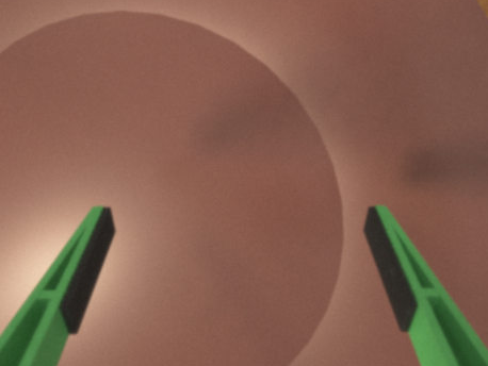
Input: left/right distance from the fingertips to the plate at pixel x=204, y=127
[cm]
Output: left: 1.2
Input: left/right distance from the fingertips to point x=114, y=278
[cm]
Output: left: 4.6
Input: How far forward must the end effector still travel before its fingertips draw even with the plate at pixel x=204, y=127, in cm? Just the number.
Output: 3.4
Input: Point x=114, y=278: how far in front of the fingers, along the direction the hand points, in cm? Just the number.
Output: 1.6
